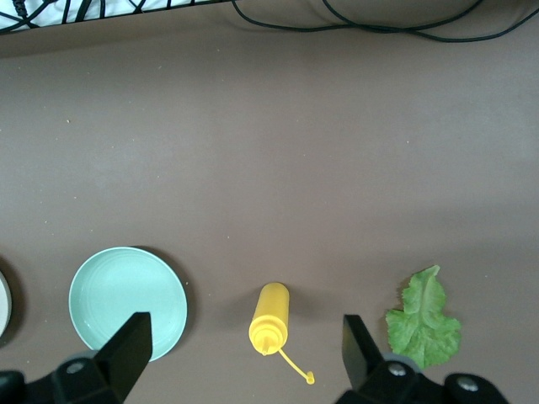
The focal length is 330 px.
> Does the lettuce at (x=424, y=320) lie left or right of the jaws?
right
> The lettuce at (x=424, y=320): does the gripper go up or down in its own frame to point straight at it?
down
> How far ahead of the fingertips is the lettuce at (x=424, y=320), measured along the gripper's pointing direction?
32 cm
